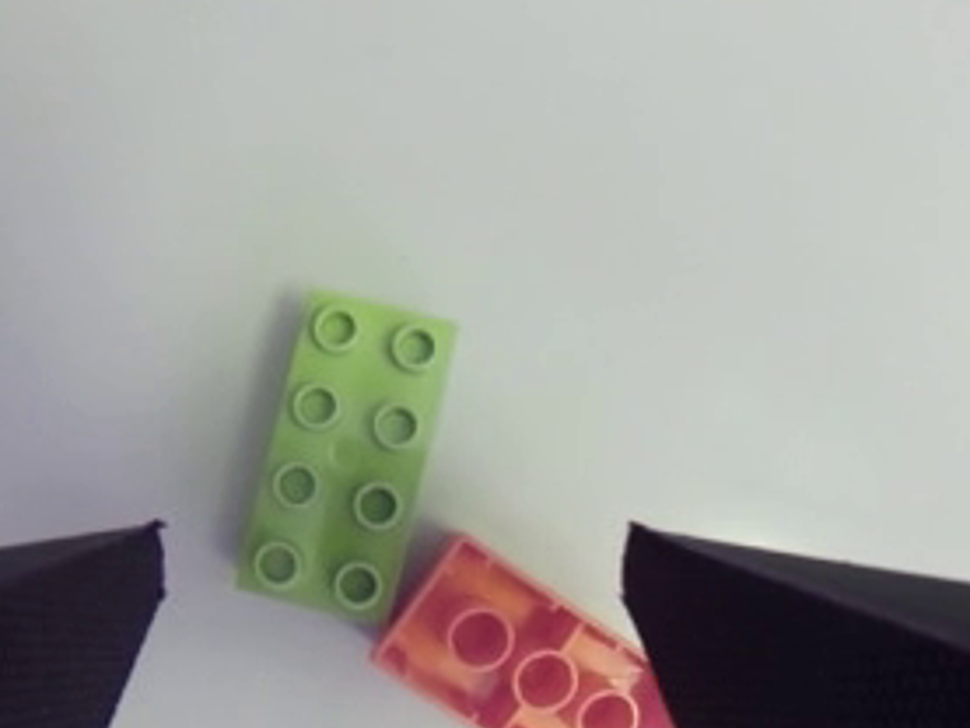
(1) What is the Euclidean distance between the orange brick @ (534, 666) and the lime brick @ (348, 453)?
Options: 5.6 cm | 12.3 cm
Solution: 5.6 cm
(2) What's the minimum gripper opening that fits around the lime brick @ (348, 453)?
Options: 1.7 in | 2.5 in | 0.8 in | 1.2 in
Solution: 1.2 in
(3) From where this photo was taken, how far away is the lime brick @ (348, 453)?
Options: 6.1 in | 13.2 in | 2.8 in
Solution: 6.1 in
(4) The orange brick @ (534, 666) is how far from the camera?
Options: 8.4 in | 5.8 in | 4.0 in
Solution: 5.8 in
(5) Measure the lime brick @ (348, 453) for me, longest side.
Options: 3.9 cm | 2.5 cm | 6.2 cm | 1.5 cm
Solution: 6.2 cm
